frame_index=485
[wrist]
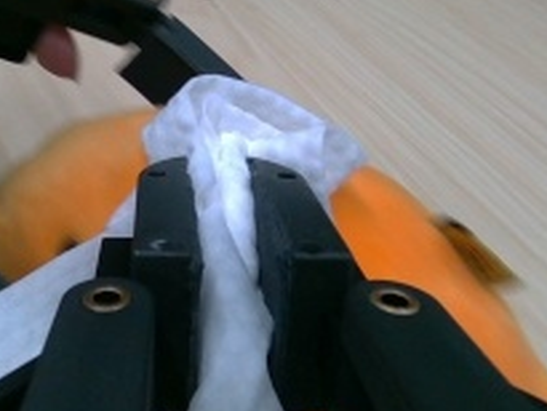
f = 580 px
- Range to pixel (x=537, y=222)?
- ~29.2 centimetres
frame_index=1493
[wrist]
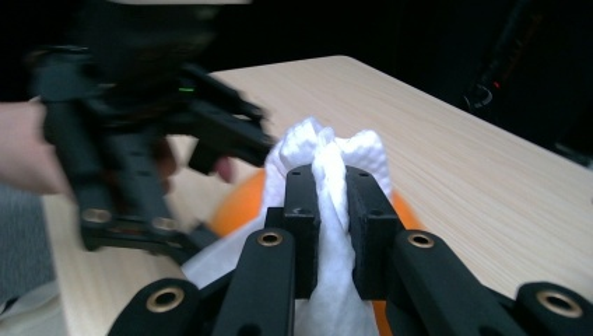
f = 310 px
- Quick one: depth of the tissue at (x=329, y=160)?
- ~9.9 centimetres
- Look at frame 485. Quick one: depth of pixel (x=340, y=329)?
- ~7.4 centimetres
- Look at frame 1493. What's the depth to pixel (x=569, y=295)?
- ~5.4 centimetres
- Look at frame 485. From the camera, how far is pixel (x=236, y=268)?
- ~8.5 centimetres
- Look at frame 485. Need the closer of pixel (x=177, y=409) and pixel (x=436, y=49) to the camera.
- pixel (x=177, y=409)
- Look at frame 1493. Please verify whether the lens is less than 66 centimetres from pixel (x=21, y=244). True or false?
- false
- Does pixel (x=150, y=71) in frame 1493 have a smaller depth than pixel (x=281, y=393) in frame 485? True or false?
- false
